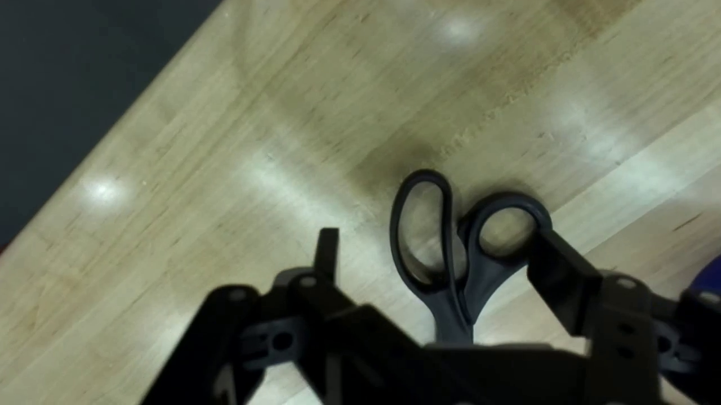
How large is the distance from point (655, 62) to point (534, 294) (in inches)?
4.68

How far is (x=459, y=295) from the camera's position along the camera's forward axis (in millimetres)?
211

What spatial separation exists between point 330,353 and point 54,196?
0.218 m

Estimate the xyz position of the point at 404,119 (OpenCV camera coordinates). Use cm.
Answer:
(2.1, -4.0, 19.7)

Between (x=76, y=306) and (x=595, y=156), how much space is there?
0.298m

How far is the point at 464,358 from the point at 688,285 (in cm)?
17.3

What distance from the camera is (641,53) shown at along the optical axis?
0.177 metres

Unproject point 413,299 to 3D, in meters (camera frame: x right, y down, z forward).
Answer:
(0.028, 0.052, 0.221)

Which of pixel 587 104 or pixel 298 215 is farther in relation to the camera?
pixel 298 215

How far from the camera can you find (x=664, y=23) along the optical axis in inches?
6.81

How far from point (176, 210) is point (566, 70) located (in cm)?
20.6

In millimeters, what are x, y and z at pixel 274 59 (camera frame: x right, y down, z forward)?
(-41, -68, 198)

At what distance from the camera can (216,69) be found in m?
0.202

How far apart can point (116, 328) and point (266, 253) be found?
0.111m

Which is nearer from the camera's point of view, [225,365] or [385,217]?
[225,365]

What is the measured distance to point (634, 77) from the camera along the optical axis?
180 millimetres

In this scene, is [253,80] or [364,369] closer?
[364,369]

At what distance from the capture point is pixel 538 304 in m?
0.214

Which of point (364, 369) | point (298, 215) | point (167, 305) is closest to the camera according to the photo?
point (364, 369)

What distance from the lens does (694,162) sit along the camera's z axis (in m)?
0.185

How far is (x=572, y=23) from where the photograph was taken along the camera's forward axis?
178 mm

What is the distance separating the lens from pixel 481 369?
87mm

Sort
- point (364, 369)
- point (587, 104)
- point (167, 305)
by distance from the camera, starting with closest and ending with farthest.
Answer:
1. point (364, 369)
2. point (587, 104)
3. point (167, 305)
